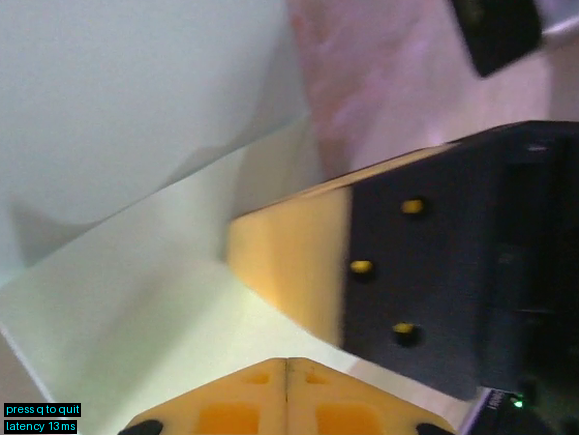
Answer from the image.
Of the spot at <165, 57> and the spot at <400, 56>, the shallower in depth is the spot at <165, 57>.
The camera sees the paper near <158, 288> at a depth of 10.1 centimeters.
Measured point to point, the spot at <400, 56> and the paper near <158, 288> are 13.1 centimeters apart.
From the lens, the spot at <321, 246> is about 8.9 centimeters away.
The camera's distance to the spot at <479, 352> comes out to 9.0 centimeters.
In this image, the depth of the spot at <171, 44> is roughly 9.5 centimeters.
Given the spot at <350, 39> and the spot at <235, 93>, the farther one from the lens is the spot at <350, 39>.
